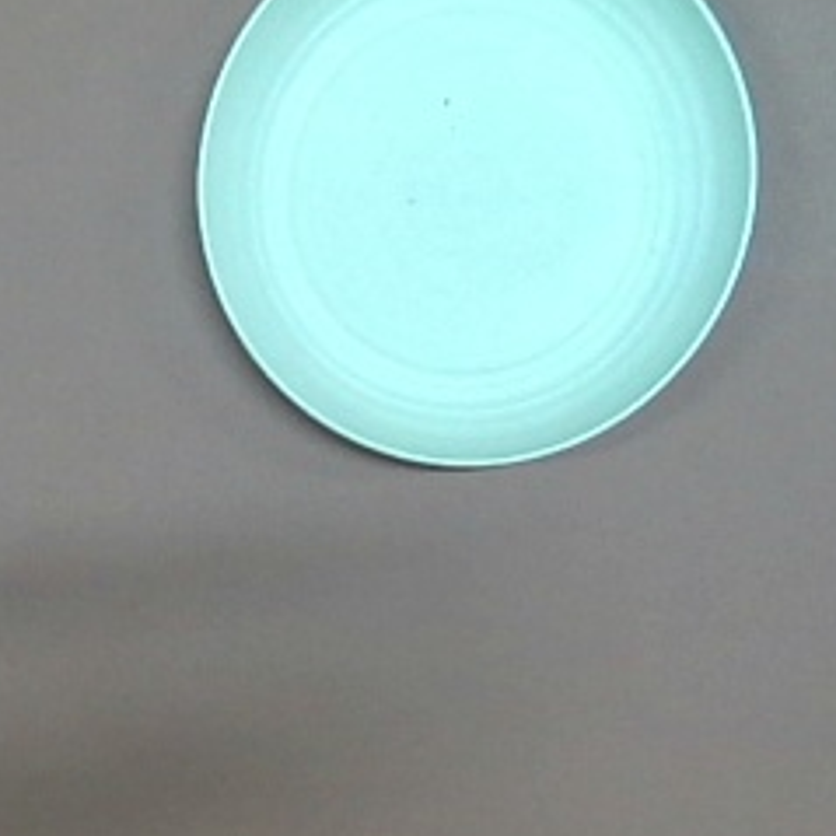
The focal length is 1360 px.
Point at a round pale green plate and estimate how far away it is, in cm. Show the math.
Location: (480, 148)
Edges: (201, 178), (753, 178)
Apparent span = 753 - 201 = 552 px
Physical span ~ 22.4 cm
Depth = focal length * physical span / apparent span = 1360 * 22.4 / 552 = 55.2 cm
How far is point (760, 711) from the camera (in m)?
0.60
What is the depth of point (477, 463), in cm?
57.0
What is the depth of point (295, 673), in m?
0.61
